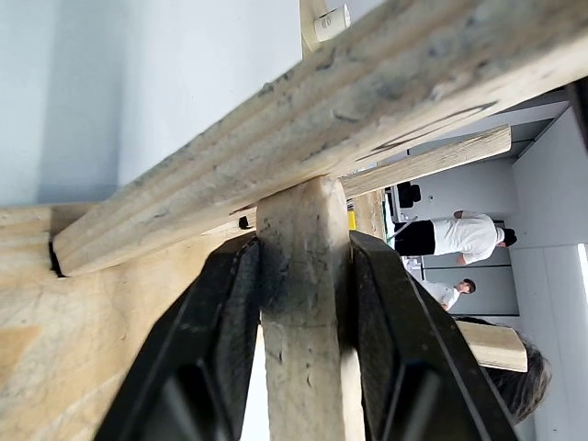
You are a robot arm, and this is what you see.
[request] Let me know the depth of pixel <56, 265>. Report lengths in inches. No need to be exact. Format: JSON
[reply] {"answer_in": 5}
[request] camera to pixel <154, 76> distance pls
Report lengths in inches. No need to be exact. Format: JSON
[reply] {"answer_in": 8}
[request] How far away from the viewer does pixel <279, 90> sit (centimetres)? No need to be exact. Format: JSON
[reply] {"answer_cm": 6}
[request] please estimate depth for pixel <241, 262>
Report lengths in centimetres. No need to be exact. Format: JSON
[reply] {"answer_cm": 7}
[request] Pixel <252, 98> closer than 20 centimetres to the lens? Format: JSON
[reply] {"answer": true}
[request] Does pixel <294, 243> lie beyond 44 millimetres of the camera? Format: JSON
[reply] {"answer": true}
